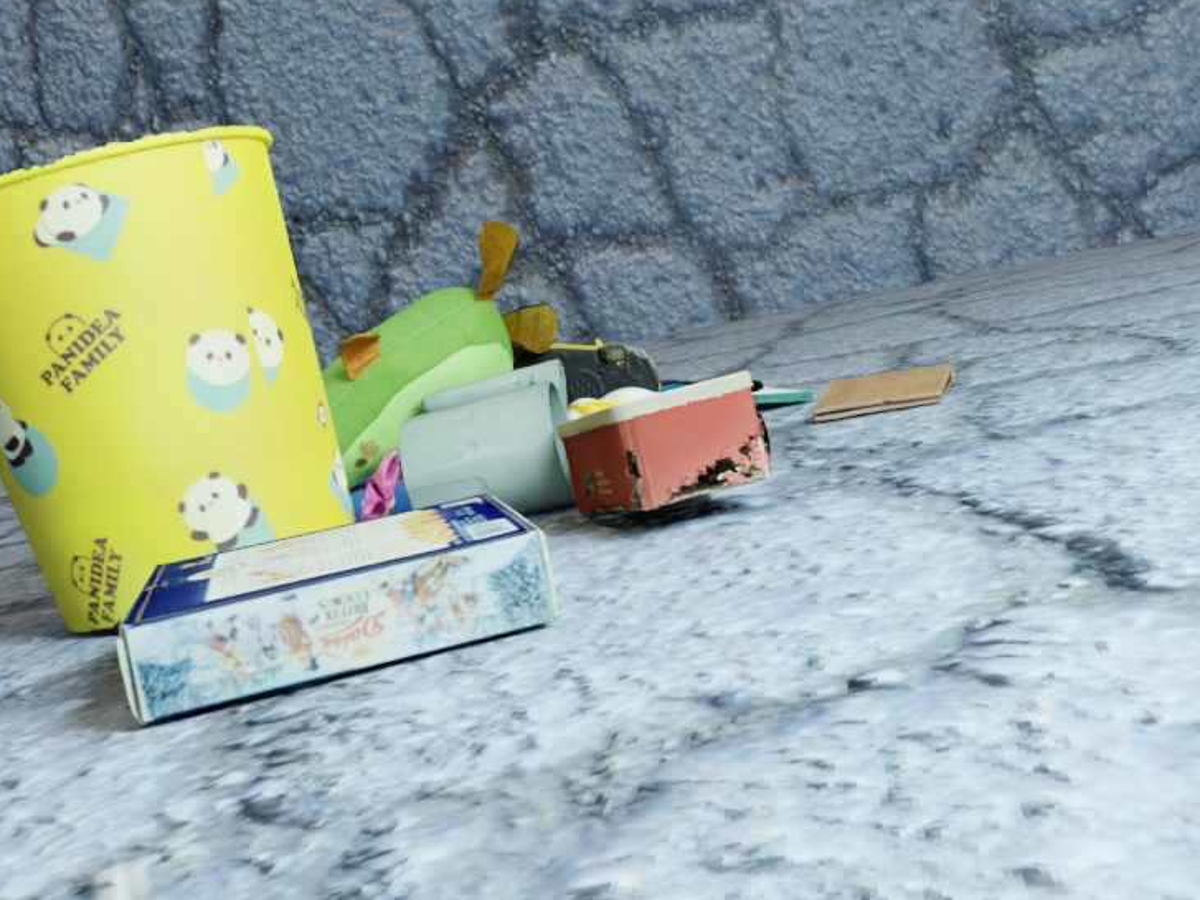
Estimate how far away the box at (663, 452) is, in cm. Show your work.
Endpoints: (569, 474), (762, 420)
Physical size ≈ 11.9 cm
Size in pixels = sqrt((762 - 569)^2 + (474 - 420)^2) = 200 px
Focal length ≈ 1510 px
Distance = focal length * physical size / size in pixels = 1510 * 11.9 / 200 = 89.8 cm
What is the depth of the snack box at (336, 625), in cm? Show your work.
Endpoints: (117, 655), (547, 547)
Physical size ≈ 21.1 cm
Size in pixels = sqrt((547 - 117)^2 + (655 - 547)^2) = 443 px
Distance = focal length * physical size / size in pixels = 1510 * 21.1 / 443 = 71.9 cm
